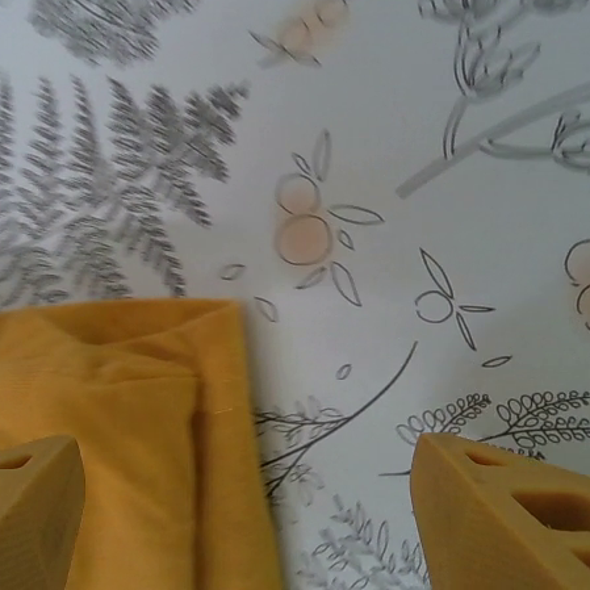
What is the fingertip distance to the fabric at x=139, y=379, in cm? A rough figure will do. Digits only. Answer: 3
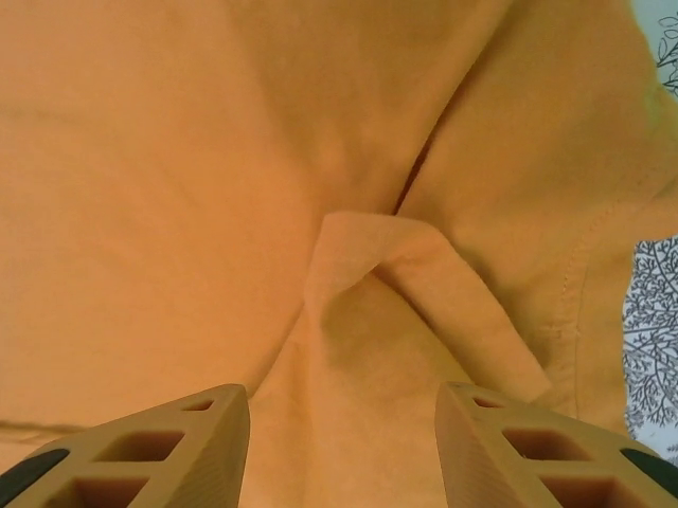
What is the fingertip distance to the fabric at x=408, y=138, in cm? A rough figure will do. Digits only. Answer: 9
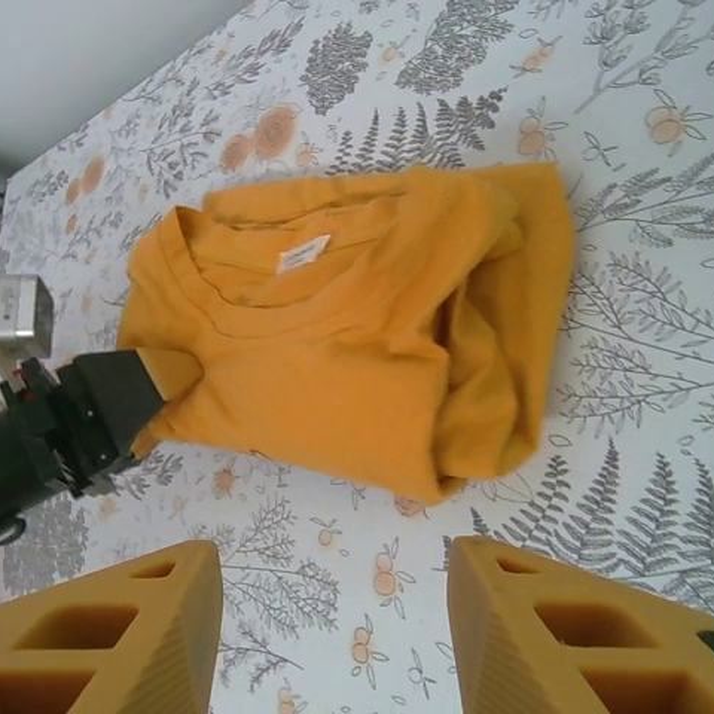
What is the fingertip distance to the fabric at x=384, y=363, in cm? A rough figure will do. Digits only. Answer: 15
